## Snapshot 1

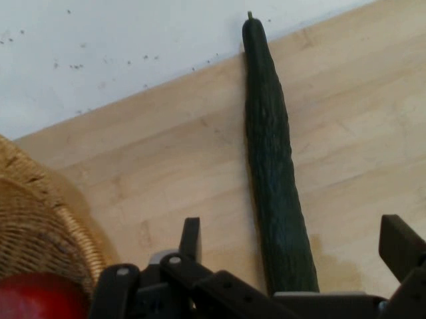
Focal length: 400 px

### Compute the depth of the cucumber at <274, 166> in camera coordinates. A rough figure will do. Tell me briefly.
0.32 m from the camera.

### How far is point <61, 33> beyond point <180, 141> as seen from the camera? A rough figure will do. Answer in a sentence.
Depth difference is 0.06 m.

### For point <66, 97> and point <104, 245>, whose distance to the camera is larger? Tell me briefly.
Point <66, 97>, I'd say.

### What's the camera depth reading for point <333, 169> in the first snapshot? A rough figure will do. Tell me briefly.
Roughly 0.34 m from the viewpoint.

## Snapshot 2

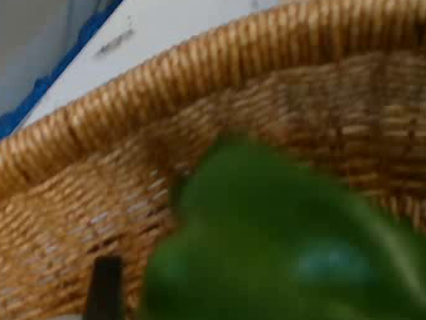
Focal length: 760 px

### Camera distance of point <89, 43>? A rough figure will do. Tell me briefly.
About 0.32 m from the camera.

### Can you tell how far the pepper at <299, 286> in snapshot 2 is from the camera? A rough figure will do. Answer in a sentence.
It's about 0.20 m away.

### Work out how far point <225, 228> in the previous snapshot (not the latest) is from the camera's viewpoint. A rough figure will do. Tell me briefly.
0.35 m.

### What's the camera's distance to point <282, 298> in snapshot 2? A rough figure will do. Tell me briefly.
0.20 m, roughly.

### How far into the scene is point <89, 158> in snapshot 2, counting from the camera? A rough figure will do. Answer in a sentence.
It's 0.22 m away.

